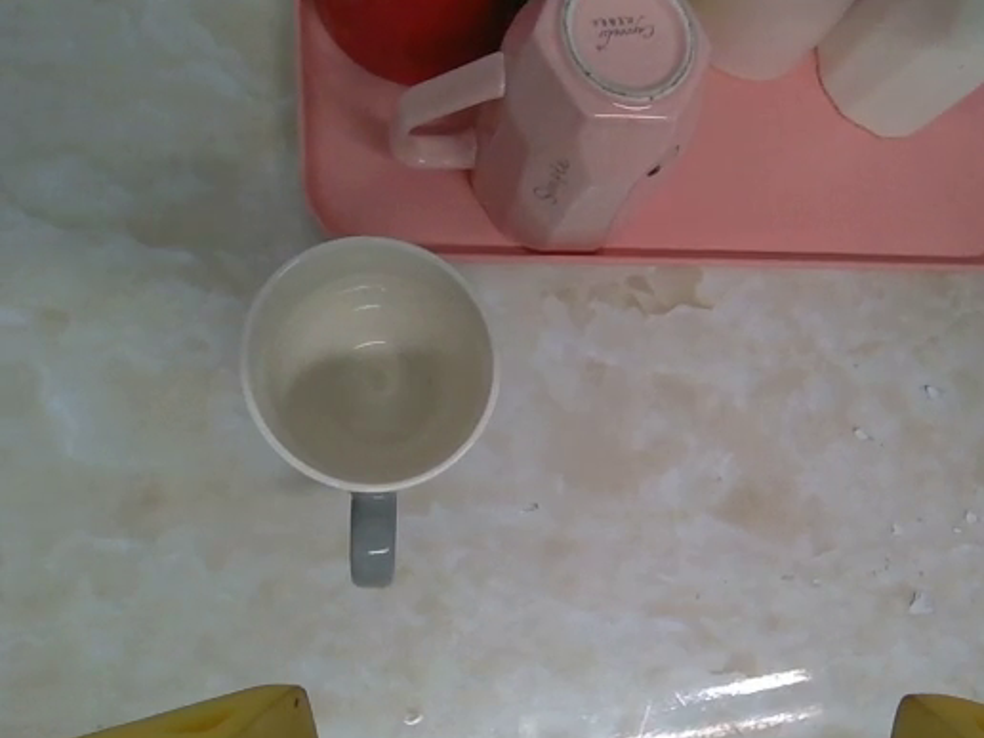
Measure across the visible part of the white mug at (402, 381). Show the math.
Actual size ≈ 7.7 cm
Edges: (283, 457), (486, 329)
Apparent size = √((486 - 283)² + (457 - 329)²) = 240 px
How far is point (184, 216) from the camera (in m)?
0.318
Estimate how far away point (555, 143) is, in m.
0.266
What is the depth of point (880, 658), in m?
0.395
